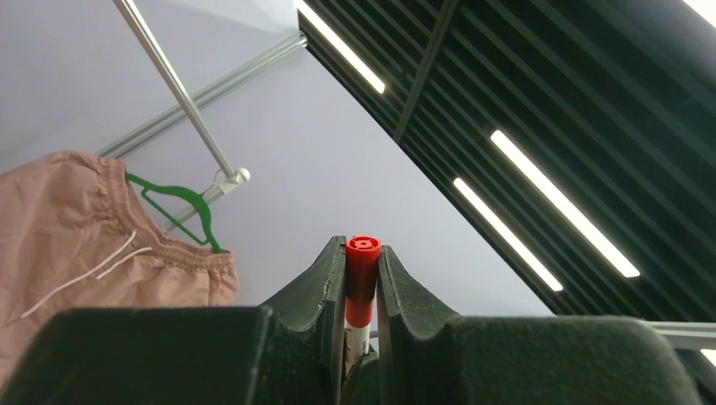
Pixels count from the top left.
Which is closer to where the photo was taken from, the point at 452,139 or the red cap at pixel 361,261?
The red cap at pixel 361,261

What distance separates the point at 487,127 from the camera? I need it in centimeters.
296.3 cm

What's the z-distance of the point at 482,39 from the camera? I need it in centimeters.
255.9 cm

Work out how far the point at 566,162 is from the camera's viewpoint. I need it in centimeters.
266.3 cm

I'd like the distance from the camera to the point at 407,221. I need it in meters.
0.917 m

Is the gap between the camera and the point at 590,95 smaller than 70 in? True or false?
False

